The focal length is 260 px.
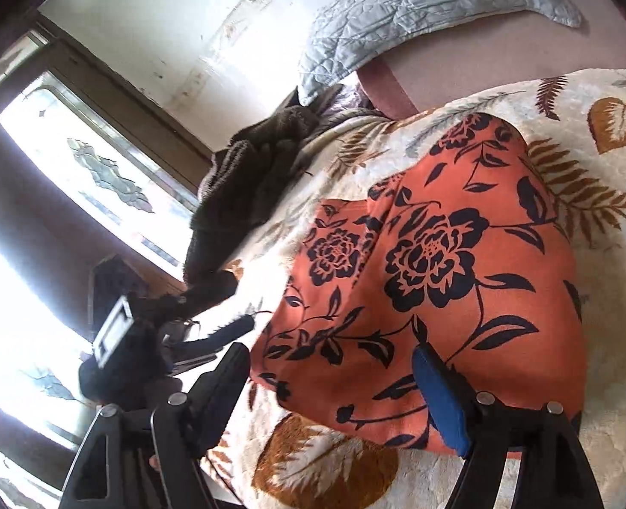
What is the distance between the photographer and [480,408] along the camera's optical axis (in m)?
0.06

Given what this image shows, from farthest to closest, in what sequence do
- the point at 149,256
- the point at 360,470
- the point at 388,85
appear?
the point at 149,256 → the point at 388,85 → the point at 360,470

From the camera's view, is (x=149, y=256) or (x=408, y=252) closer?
(x=408, y=252)

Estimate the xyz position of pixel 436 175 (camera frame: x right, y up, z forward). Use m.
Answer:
(0.095, 0.063, 0.183)

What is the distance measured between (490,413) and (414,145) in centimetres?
39.2

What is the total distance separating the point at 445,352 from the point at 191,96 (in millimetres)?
1346

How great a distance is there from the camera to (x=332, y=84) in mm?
468

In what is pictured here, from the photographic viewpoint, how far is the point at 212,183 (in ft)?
2.11

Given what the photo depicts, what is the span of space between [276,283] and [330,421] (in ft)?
0.79

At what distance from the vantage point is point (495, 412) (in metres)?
0.06

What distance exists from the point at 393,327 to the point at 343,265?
132 mm

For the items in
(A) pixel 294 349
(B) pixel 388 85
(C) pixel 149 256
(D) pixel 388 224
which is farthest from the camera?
(C) pixel 149 256

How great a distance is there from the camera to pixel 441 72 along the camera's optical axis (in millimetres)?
376

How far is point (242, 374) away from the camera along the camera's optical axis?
0.320 ft

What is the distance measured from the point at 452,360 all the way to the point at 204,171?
125.0cm

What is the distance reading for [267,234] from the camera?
1.661 feet

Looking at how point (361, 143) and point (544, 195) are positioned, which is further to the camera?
point (361, 143)

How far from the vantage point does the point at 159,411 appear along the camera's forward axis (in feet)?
0.20

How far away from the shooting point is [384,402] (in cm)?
10.9

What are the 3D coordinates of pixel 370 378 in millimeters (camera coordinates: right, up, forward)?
(29, -63, 121)

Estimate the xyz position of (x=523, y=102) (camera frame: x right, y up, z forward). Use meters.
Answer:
(0.297, 0.230, 0.239)

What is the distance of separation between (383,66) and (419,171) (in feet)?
1.30

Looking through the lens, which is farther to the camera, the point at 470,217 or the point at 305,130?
the point at 305,130
